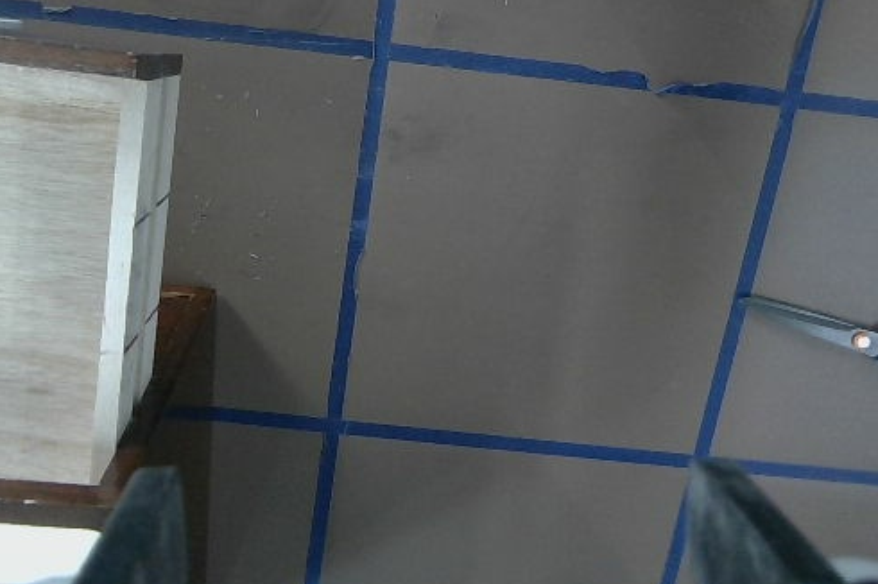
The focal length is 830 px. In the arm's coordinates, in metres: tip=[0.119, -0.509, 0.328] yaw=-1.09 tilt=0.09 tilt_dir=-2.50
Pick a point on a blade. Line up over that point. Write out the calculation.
Blade: pixel (832, 328)
Going straight down, the gripper lands at: (383, 175)
Offset right in the image ≈ 0.273 m
Offset up in the image ≈ -0.104 m
Image right, in the arm's axes = (cos(yaw), sin(yaw)) = (cos(-1.09), sin(-1.09)) = (0.462, -0.887)
Image up, in the arm's axes = (-sin(yaw), cos(yaw)) = (0.887, 0.462)
Move = offset right × image right + offset up × image up = 0.273 × (0.462, -0.887) + (-0.104) × (0.887, 0.462) = (0.034, -0.290) m
New position = tip + move = (0.119, -0.509) + (0.034, -0.290) = (0.153, -0.799) m
Distance to move = √(0.034² + (-0.290)²) = 0.292 m
Already lined up (within 0.02 m)? 0.292 ≥ 0.02, so no
